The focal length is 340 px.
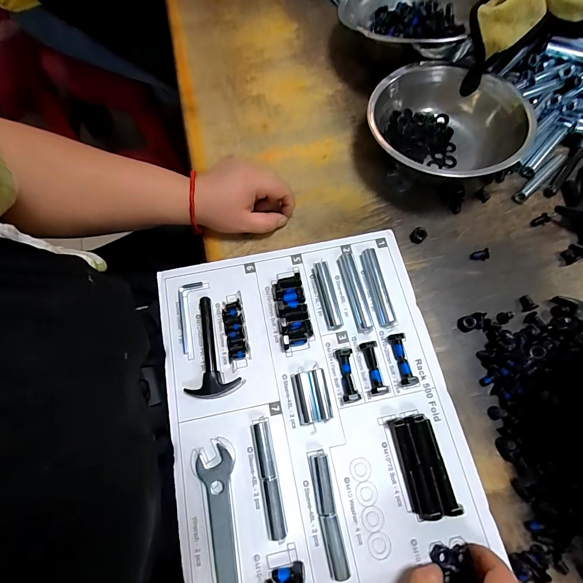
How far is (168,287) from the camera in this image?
1.239ft

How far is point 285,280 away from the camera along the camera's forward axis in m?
0.374

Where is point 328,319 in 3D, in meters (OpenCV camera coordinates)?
(0.041, 0.030, 0.368)

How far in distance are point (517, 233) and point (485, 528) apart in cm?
32.0

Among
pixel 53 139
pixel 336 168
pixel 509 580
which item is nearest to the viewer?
pixel 509 580

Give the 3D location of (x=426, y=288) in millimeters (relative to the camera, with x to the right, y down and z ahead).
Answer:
(154, -4, 385)

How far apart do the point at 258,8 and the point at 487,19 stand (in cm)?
36.8

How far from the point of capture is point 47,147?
1.072 feet

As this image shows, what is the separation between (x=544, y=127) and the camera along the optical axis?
0.443m

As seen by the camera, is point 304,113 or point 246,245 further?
point 304,113

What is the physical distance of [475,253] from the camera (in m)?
0.391

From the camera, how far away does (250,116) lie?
0.474 metres

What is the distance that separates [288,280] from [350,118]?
0.868 feet

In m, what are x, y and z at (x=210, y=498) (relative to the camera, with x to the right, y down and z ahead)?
(-0.073, 0.188, 0.305)

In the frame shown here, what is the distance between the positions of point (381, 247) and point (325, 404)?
0.191 m

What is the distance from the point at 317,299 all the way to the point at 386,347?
91 mm

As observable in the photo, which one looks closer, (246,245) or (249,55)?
(246,245)

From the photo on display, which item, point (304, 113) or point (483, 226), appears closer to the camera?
point (483, 226)

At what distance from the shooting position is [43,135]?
32.5 cm

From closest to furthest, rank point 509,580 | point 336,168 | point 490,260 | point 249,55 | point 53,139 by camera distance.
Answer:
point 509,580, point 53,139, point 490,260, point 336,168, point 249,55

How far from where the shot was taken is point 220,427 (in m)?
0.331

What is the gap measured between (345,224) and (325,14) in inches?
16.13

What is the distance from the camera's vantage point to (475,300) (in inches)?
14.92
